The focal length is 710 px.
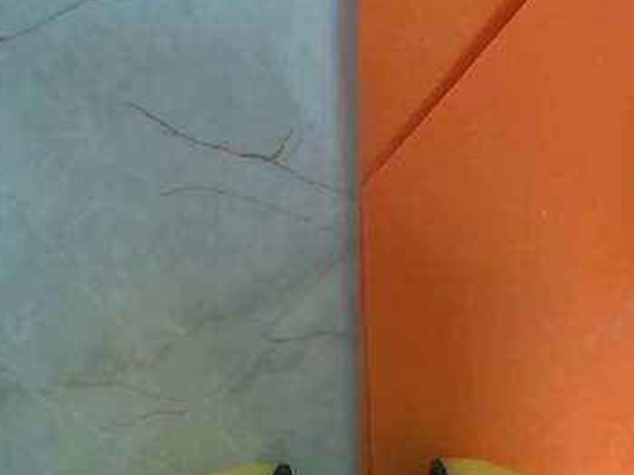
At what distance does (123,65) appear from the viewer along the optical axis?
75mm

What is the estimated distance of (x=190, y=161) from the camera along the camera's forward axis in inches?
3.13

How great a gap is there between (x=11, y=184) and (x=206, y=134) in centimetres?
2.1

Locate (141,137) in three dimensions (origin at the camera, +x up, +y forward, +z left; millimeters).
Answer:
(11, 78, 19)

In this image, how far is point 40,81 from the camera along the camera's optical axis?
0.074 m

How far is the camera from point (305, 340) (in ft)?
0.289

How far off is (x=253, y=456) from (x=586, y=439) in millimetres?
47

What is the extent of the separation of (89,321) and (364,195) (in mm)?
35

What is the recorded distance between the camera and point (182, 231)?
0.081 m

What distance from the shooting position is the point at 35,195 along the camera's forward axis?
0.077 m

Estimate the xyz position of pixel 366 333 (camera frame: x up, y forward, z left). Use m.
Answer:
(-0.012, 0.089, -0.006)

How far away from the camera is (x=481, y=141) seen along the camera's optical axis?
85 mm

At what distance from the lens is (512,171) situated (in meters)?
0.086

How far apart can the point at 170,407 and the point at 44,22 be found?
0.046 metres

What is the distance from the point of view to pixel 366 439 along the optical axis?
0.093m

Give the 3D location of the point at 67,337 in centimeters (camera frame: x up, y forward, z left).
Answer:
(-1.1, 8.2, 2.8)

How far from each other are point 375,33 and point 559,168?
0.029m

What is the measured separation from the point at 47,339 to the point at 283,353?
2.7 cm
